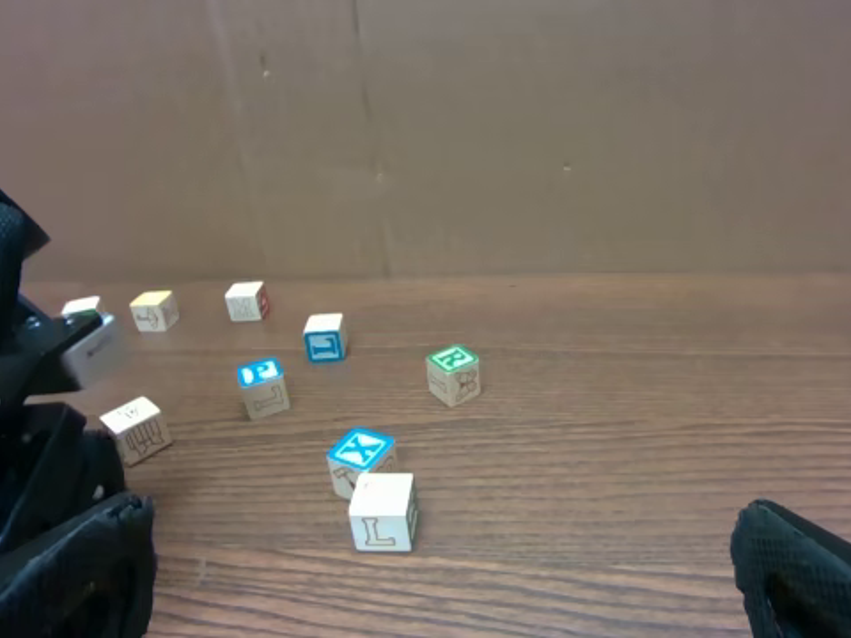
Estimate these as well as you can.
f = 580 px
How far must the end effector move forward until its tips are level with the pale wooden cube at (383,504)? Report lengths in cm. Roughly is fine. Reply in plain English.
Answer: In the gripper's forward direction, the gap from the tips to the pale wooden cube at (383,504) measures 16 cm.
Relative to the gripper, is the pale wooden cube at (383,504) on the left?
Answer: Yes.
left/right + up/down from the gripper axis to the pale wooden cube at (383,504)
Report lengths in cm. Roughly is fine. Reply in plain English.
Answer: Aligning the claw with the pale wooden cube at (383,504) in the end effector's frame takes 4 cm to the left and 14 cm down.
